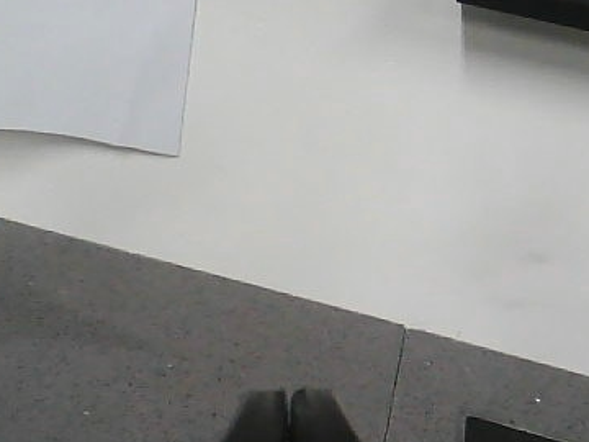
Operator: How far is the surface at 265,377 from me, looking through this camera?
Robot: Approximately 26 inches
Operator: Along the viewing direction, how far away is the surface at 247,171?
Robot: Approximately 28 inches
Operator: Camera distance of the surface at 483,257?
Robot: Approximately 28 inches
Operator: If I drew a straight line from the surface at 458,364 to the surface at 200,302, how long would it be?
Robot: Approximately 9 inches
Operator: Guess how far the surface at 458,364 is from the lens.
Robot: Approximately 28 inches
Operator: depth from camera for the surface at 200,302
Robot: Approximately 29 inches
